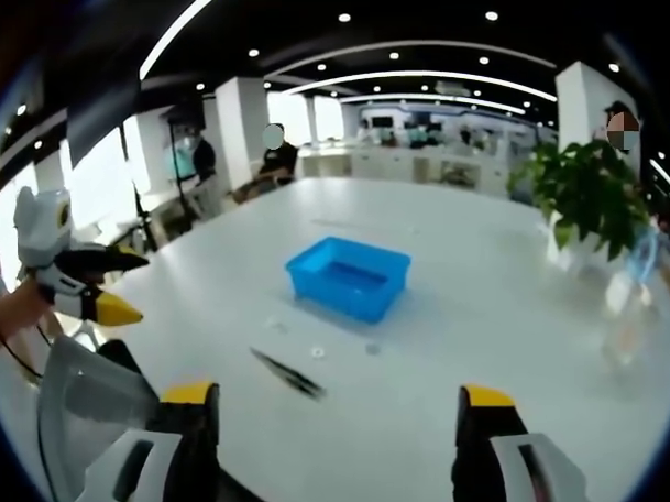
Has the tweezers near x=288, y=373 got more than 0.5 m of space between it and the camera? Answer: no
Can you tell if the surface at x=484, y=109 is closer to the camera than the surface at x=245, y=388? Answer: no
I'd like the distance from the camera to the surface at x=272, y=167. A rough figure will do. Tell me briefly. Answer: Close to 2.36 m.
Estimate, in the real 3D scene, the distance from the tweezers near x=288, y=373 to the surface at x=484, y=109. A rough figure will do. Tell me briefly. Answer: Close to 5.75 m.
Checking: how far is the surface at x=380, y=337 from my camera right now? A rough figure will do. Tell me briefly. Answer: It's roughly 0.29 m from the lens.
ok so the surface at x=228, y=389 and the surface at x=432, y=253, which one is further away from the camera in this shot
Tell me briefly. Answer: The surface at x=432, y=253, by depth.
